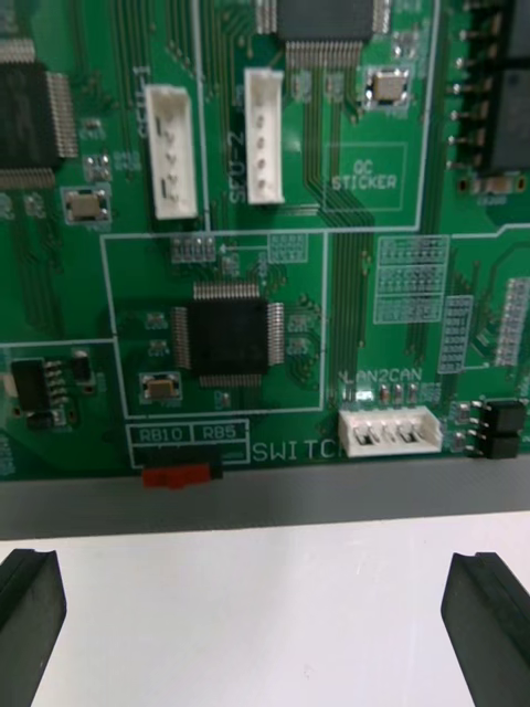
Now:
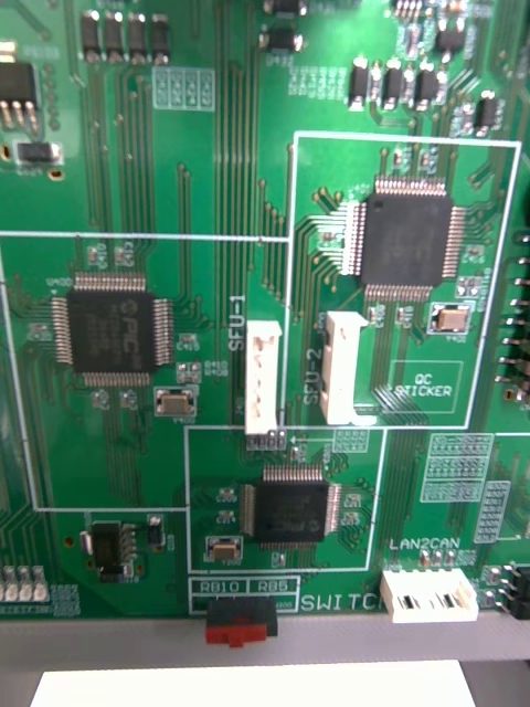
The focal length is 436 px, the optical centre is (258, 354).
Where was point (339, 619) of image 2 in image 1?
[296, 470]
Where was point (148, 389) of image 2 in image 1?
[55, 191]
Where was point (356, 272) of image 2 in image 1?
[272, 27]
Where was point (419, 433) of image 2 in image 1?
[364, 237]
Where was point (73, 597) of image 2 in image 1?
[5, 452]
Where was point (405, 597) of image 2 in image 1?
[365, 436]
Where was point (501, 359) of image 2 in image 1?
[451, 139]
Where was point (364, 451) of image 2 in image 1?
[305, 260]
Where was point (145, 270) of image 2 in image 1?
[32, 36]
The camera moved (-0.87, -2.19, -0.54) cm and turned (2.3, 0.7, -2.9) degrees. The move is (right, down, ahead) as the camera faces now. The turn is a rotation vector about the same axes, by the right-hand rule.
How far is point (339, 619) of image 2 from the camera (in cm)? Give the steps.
Match in image 1: (296, 470)
Lens distortion: small
With the camera's turn undone = (296, 470) rotated by (-2.3, -0.7, 2.9) degrees = (285, 490)
Parallax in y = 490 - 619 = -129 px
Pixels from centre = 490 - 354 = 136 px
Depth = (focal length · move down - pixels from centre · move ahead) / parallax = (436 · (-2.19) - 136 · (-0.54)) / (-129) = (-954.84 - (-73.44)) / (-129) = -881.4 / (-129) = 6.8 cm
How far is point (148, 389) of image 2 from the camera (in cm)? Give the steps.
Match in image 1: (55, 191)
Lens distortion: small
With the camera's turn undone = (55, 191) rotated by (-2.3, -0.7, 2.9) degrees = (60, 200)
Parallax in y = 200 - 389 = -189 px
Pixels from centre = 200 - 354 = -154 px
Depth = (focal length · move down - pixels from centre · move ahead) / parallax = (436 · (-2.19) - (-154) · (-0.54)) / (-189) = (-954.84 - 83.16) / (-189) = -1038 / (-189) = 5.5 cm
